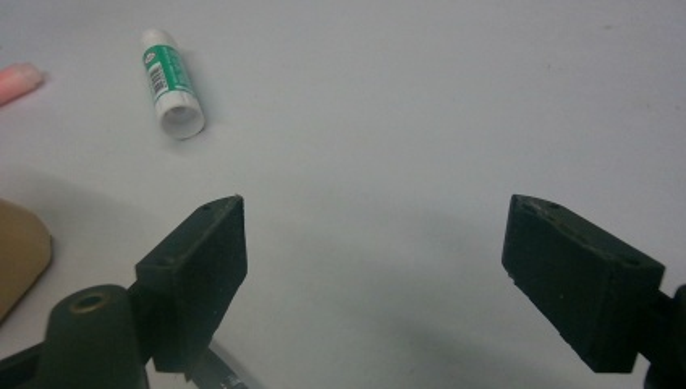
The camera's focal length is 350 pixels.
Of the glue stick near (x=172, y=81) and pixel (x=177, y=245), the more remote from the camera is the glue stick near (x=172, y=81).
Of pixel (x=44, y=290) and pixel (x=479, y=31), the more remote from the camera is pixel (x=479, y=31).
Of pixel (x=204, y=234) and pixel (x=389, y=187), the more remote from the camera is pixel (x=389, y=187).
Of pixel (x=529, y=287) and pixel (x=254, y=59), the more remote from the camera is pixel (x=254, y=59).
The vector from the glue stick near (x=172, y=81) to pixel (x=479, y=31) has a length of 19.7 centimetres.
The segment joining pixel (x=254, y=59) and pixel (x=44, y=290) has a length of 18.5 centimetres.
